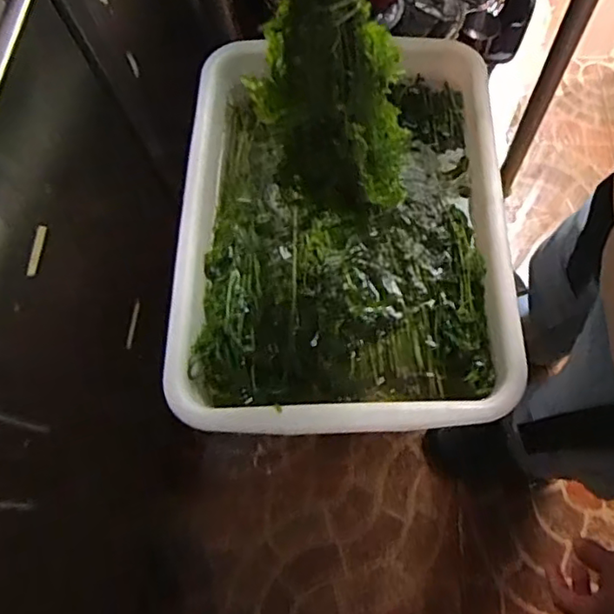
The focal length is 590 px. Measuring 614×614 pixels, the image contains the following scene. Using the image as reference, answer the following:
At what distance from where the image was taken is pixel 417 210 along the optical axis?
702 millimetres

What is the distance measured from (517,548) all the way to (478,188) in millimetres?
672

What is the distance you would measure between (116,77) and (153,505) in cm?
68.1

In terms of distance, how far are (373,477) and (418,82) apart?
68.5cm

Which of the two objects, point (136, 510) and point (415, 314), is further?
point (136, 510)

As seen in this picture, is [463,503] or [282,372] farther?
[463,503]

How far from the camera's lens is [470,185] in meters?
0.694

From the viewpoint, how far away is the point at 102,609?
3.319ft

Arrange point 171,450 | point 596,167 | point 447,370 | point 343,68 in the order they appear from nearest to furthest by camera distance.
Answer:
point 343,68 → point 447,370 → point 171,450 → point 596,167

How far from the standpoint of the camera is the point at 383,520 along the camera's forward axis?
1075mm

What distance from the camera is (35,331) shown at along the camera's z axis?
2.440 ft

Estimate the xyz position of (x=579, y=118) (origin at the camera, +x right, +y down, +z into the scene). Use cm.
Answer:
(65.4, -45.0, 131.6)

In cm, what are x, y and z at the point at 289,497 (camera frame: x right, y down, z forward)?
(-2.6, 32.5, 108.4)

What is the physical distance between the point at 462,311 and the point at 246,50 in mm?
424

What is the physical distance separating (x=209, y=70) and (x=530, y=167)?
0.905 m

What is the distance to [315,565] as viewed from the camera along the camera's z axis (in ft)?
3.513

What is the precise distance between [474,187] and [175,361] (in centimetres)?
39.4

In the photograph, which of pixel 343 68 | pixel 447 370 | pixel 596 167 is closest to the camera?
pixel 343 68

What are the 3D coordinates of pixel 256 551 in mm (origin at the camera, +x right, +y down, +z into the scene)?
(-79, 406, 1073)

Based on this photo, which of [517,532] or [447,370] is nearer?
[447,370]

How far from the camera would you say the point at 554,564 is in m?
1.029

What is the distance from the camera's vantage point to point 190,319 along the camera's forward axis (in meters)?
0.663

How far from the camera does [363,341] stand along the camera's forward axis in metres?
0.664
